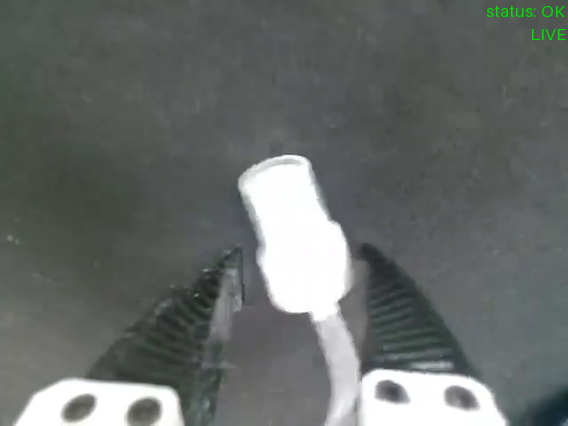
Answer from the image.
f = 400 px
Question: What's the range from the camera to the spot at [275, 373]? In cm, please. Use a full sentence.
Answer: The camera sees the spot at [275, 373] at a depth of 17.9 centimeters.

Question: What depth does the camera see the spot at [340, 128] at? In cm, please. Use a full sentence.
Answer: The distance from the camera to the spot at [340, 128] is 11.3 centimeters.

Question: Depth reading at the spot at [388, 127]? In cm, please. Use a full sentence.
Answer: The estimated depth of the spot at [388, 127] from the camera is 11.6 centimeters.

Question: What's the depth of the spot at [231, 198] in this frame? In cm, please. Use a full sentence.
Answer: The estimated depth of the spot at [231, 198] from the camera is 12.0 centimeters.

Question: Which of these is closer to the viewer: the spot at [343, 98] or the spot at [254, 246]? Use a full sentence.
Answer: From the camera's viewpoint, the closer of the spot at [343, 98] and the spot at [254, 246] is the spot at [343, 98].

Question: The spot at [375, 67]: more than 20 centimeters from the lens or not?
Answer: nope

